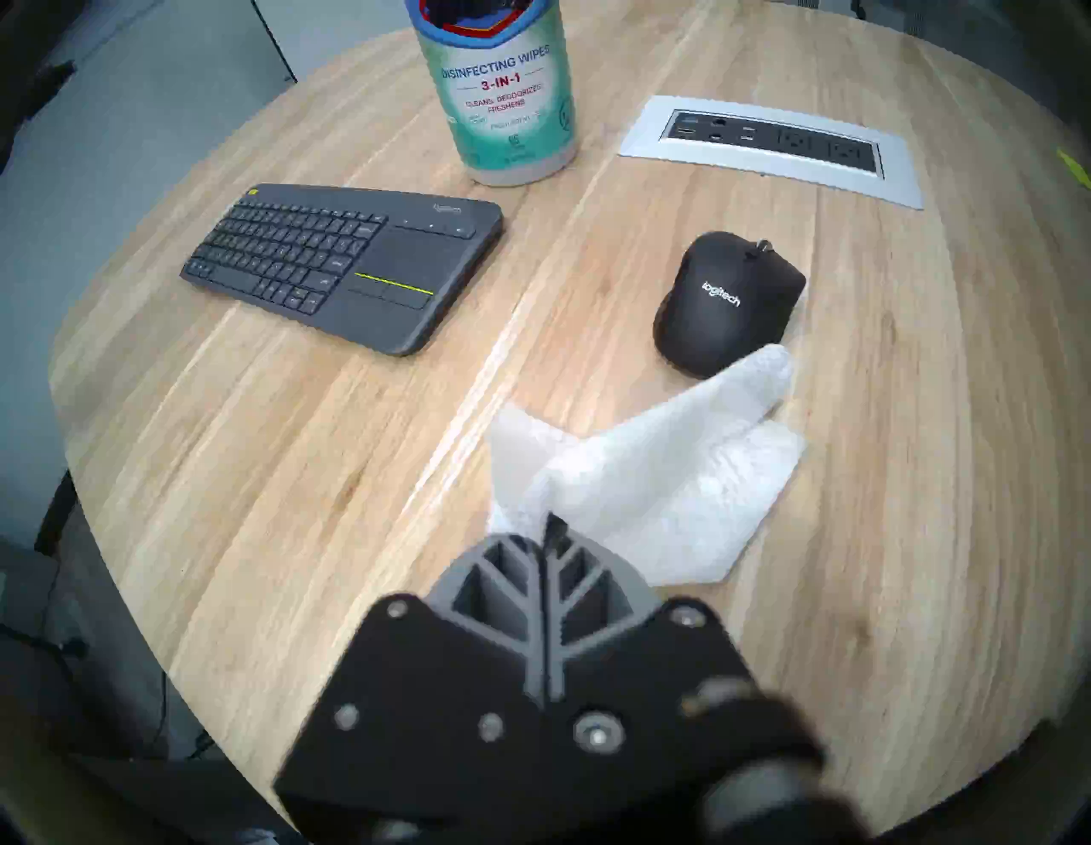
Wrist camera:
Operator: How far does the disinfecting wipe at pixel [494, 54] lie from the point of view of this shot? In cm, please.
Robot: 24.5 cm
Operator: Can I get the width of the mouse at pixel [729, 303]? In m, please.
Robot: 0.062 m
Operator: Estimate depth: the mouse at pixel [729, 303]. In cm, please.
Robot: 19.7 cm
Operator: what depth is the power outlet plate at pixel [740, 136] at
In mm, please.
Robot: 322 mm
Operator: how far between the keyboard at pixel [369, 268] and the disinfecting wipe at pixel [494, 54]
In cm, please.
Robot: 17.1 cm
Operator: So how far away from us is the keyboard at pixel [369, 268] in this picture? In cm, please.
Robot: 29.4 cm
